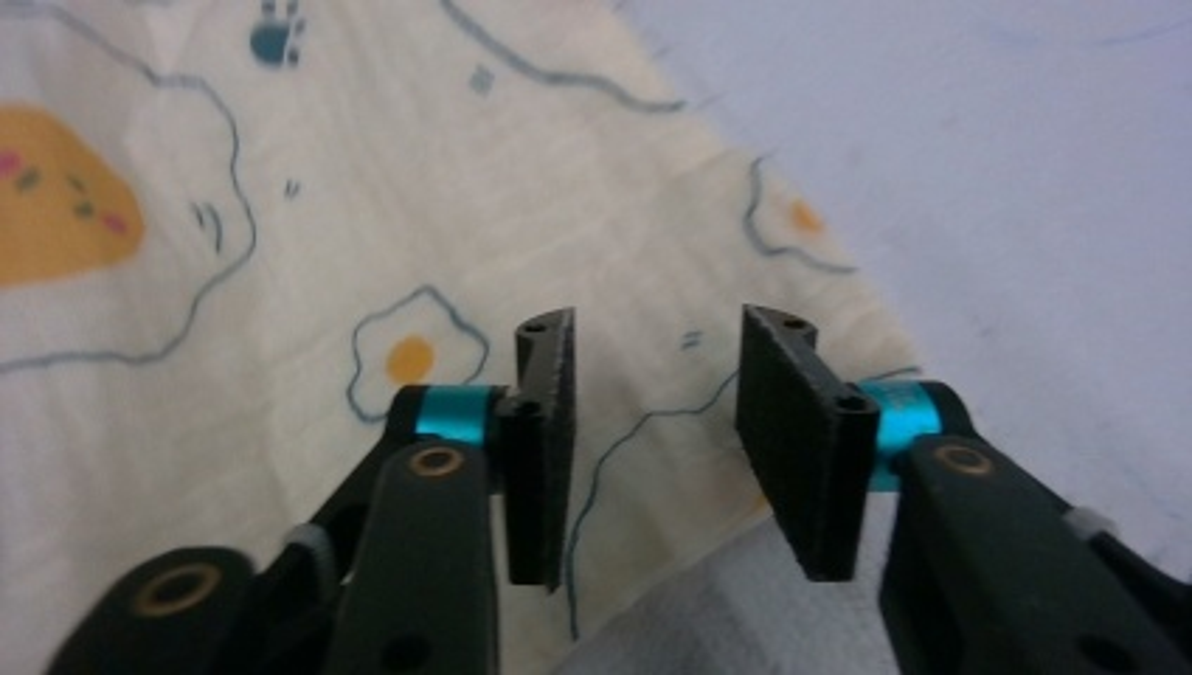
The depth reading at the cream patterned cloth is 13.4 cm.
